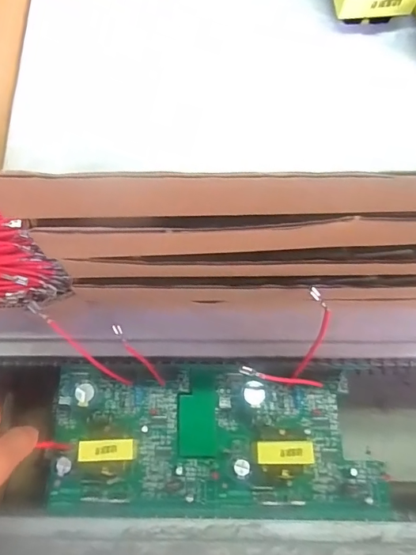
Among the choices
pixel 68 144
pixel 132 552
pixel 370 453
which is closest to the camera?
pixel 68 144

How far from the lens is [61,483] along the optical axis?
297 mm

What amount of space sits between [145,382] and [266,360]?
3.48 inches

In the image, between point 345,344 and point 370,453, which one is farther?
point 370,453

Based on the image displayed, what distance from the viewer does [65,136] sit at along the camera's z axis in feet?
0.656

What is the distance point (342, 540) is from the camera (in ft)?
0.924

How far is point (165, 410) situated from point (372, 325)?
6.14 inches

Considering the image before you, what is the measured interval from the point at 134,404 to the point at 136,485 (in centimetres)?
5.2

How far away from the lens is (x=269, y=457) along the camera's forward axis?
28.1 centimetres

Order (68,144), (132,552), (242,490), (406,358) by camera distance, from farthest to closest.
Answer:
1. (406,358)
2. (242,490)
3. (132,552)
4. (68,144)

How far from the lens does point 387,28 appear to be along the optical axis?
8.69 inches

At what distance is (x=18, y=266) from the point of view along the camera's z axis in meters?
0.302

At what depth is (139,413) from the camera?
31.3 centimetres

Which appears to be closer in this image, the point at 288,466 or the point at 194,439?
the point at 288,466

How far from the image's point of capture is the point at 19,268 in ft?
0.990

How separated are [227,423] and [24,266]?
0.178m

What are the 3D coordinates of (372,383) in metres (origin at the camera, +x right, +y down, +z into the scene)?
(0.148, 0.096, 0.423)

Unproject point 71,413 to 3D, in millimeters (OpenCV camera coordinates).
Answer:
(-97, 96, 312)

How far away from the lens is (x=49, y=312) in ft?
0.964

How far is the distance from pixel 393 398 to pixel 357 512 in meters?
0.157

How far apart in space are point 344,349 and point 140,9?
0.830ft

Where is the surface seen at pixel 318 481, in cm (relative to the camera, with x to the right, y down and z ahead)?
(7.2, 13.4, 30.4)

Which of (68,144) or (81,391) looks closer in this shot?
(68,144)
